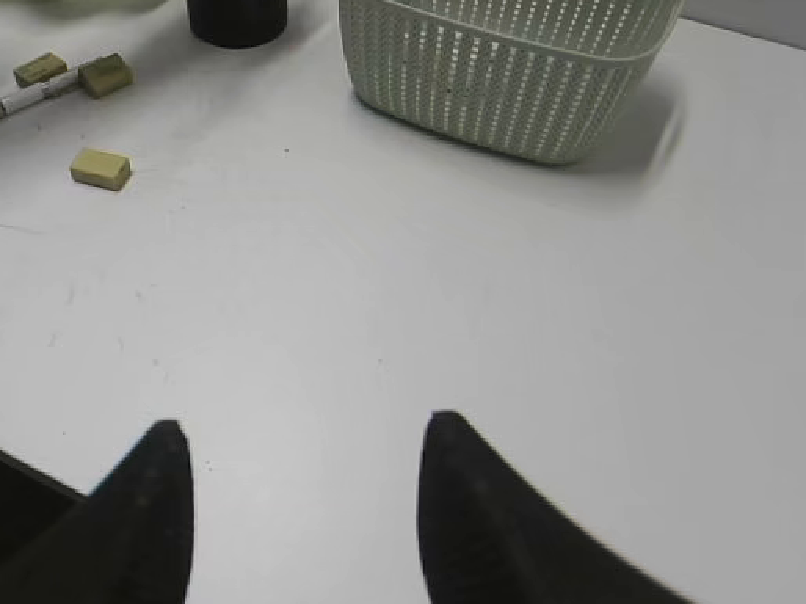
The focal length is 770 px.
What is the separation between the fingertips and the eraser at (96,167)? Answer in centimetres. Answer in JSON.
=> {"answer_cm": 42}
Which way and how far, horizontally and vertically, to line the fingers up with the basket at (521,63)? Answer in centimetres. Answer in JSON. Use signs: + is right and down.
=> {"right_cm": 13, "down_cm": -2}
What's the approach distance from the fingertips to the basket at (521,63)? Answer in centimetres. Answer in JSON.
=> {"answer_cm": 37}
